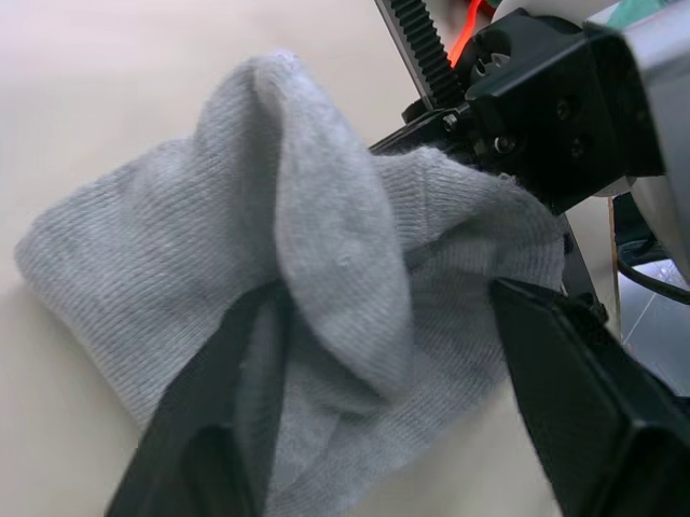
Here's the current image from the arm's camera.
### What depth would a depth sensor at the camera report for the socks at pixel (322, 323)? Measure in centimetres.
Around 8.2cm

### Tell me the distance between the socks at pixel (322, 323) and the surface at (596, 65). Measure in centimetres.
Around 7.3cm

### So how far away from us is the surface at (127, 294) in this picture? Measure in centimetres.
Around 8.7cm

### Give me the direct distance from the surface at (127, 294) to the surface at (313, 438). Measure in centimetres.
Around 4.8cm

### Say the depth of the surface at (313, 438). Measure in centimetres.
Around 8.7cm

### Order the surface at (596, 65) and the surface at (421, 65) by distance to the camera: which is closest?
The surface at (596, 65)

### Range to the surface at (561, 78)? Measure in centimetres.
Around 8.4cm

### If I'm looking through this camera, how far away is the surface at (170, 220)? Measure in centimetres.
Around 8.5cm

